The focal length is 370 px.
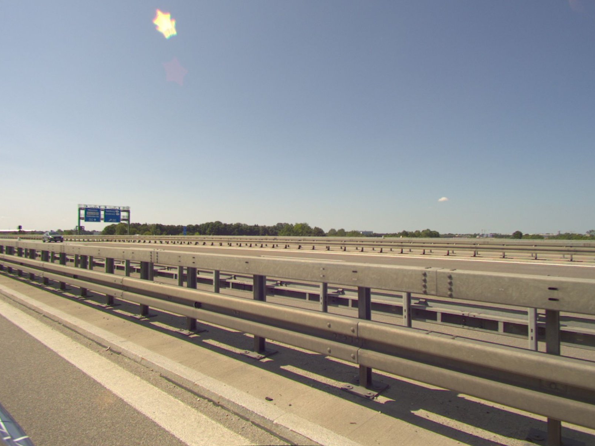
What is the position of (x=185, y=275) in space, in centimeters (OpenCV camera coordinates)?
(-246, 112, 809)

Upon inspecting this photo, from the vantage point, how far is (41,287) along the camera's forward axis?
8.91m

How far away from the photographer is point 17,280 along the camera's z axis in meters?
10.1

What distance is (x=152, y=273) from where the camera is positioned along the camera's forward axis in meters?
9.00

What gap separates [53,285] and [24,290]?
2.34 feet

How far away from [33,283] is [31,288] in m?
1.17

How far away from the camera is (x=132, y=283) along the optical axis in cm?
1215

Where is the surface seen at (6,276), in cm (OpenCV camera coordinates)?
(-903, 162, 1120)

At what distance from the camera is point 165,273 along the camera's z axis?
342 inches

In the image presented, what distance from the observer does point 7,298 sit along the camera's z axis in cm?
783

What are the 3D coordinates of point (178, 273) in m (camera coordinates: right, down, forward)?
(-2.68, 1.11, 8.27)

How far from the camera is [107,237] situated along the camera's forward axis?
55.1m

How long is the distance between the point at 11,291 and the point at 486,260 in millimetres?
18386

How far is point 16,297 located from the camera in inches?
296

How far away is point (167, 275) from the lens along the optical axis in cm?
904
